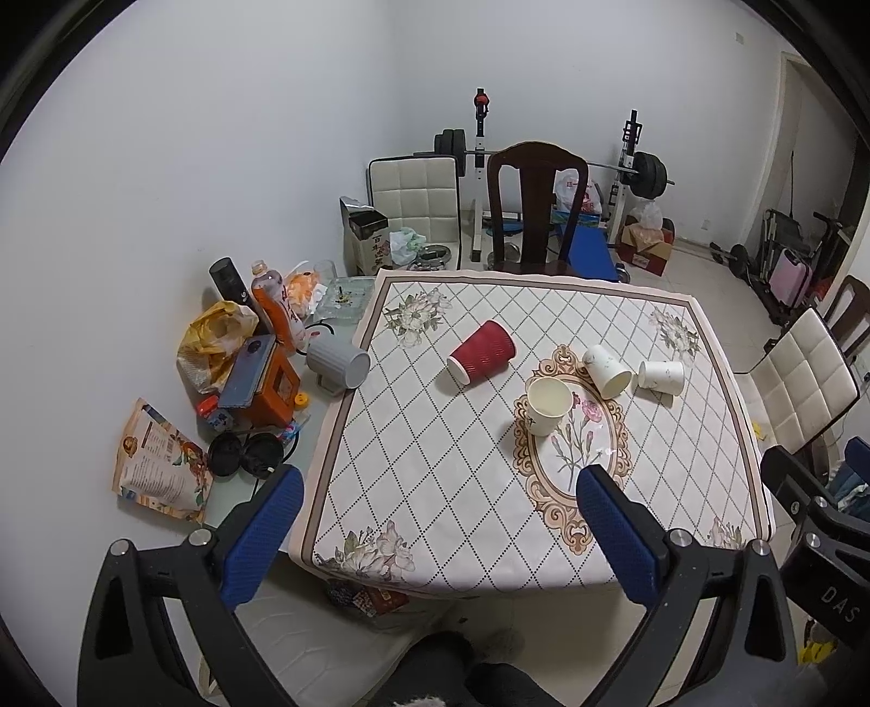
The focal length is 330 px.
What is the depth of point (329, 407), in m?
0.61
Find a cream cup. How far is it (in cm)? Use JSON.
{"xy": [548, 405], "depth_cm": 49.6}
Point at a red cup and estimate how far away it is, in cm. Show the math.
Location: (482, 354)
Endpoints: (465, 340), (496, 374)
Apparent size = √((496 − 465)² + (374 − 340)²) = 46 px
Physical size ≈ 8.6 cm
Distance from the camera = focal length × physical size ÷ apparent size = 330 × 8.6 ÷ 46 = 61.7 cm
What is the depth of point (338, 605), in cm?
60.3
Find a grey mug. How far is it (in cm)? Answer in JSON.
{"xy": [337, 364], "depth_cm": 58.5}
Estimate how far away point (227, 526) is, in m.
0.07
